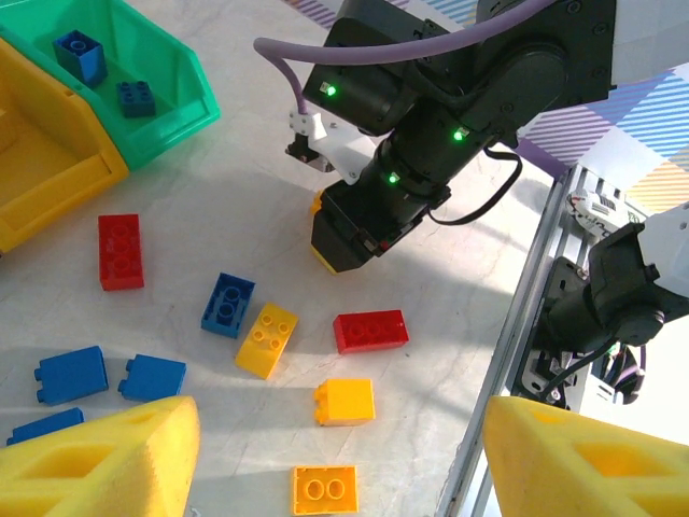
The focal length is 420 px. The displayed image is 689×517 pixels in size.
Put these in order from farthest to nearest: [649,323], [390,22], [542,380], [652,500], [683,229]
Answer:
[542,380], [649,323], [683,229], [390,22], [652,500]

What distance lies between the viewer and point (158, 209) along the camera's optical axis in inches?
16.03

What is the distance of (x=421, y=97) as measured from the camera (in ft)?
0.85

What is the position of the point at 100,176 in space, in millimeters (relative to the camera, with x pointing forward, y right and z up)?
(365, -207, 73)

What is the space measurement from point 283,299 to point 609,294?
0.29 m

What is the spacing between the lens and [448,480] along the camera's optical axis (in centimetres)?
36.0

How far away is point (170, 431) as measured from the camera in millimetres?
79

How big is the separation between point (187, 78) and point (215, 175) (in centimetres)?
10.1

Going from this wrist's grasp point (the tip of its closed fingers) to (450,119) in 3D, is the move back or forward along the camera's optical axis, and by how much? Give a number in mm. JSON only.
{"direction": "forward", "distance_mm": 160}

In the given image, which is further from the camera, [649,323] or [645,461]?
[649,323]

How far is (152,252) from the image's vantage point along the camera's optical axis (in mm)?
383

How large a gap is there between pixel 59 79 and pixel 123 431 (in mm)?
386

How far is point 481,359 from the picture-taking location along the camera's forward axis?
1.410 feet

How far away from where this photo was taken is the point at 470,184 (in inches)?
22.07

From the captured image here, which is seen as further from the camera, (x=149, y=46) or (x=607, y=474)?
(x=149, y=46)

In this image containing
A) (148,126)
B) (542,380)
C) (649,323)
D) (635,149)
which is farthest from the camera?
(635,149)

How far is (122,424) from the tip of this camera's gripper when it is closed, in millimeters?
44

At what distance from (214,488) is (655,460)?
312 mm

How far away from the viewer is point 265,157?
478 mm

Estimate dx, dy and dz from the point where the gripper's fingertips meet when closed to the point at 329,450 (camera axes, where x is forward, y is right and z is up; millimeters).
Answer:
(251, -8, -121)

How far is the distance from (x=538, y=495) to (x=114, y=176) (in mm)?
398

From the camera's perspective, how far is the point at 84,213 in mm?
382

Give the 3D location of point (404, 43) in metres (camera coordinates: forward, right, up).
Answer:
(0.215, 0.034, 0.111)

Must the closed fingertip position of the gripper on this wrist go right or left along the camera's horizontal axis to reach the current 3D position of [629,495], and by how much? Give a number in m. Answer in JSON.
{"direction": "right", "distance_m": 0.038}

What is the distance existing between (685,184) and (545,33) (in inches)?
22.52

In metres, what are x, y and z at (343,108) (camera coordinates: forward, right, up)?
(0.262, 0.004, 0.094)

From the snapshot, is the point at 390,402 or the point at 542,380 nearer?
the point at 390,402
